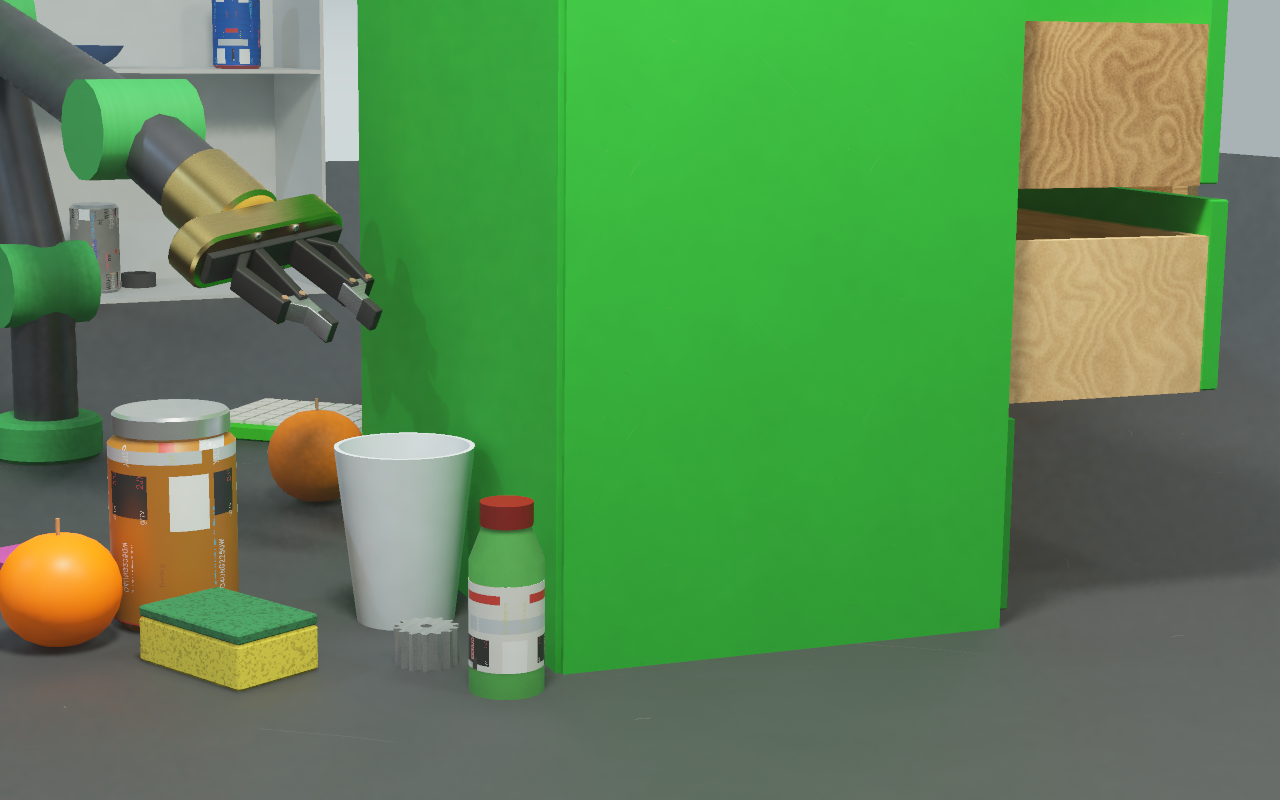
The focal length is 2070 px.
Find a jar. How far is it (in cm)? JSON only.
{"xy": [171, 501], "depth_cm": 124.5}
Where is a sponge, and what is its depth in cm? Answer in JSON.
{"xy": [229, 638], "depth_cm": 115.2}
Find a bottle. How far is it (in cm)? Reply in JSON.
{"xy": [506, 602], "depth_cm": 113.7}
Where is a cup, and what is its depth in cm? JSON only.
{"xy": [404, 522], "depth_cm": 125.7}
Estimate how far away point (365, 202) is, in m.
1.553
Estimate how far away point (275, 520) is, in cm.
156.4
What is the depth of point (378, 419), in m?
1.551
